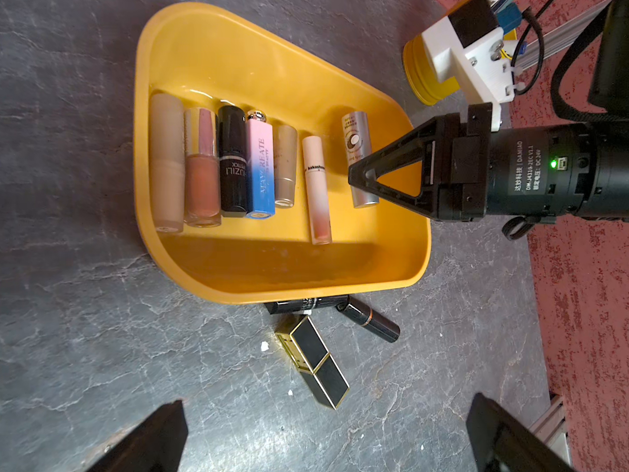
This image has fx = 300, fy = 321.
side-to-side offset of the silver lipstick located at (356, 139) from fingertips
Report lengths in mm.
Right by 26 mm
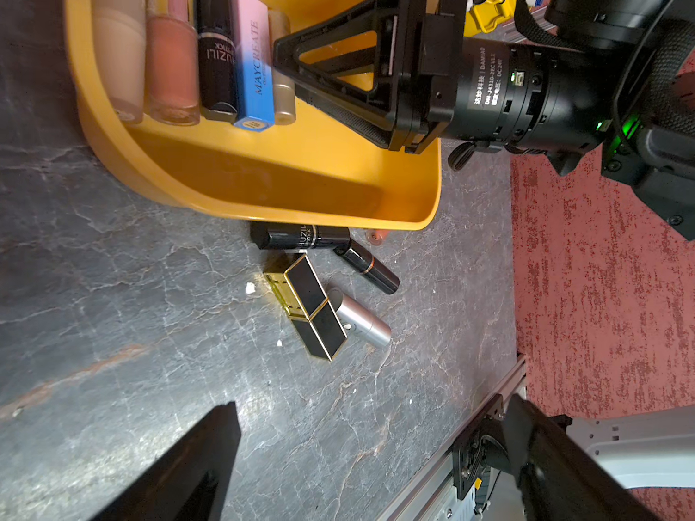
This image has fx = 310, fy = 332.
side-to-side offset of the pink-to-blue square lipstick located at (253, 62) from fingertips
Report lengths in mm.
Left by 70 mm
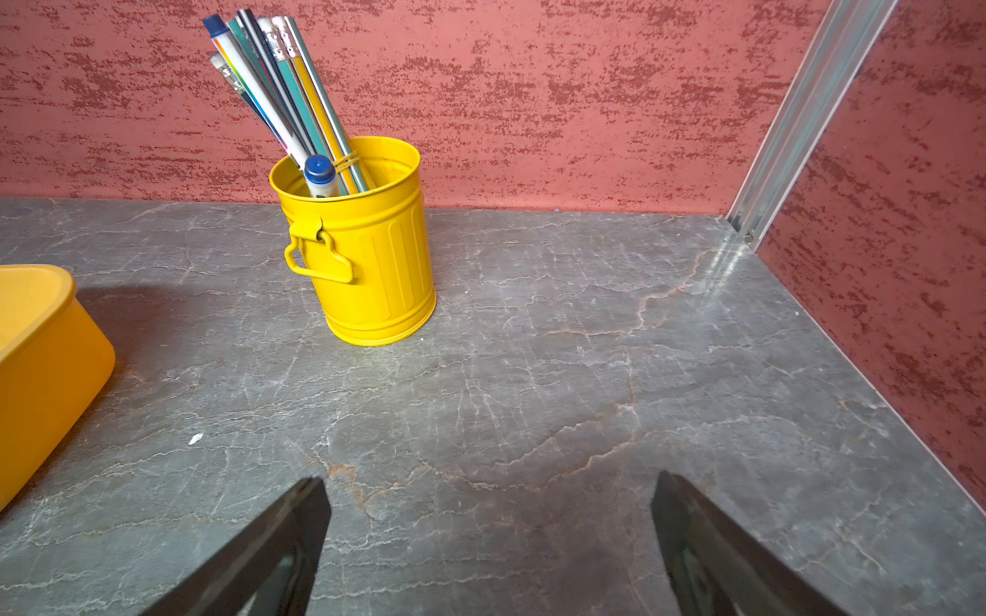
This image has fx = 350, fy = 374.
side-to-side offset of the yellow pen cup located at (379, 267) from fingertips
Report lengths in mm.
Left by 71 mm
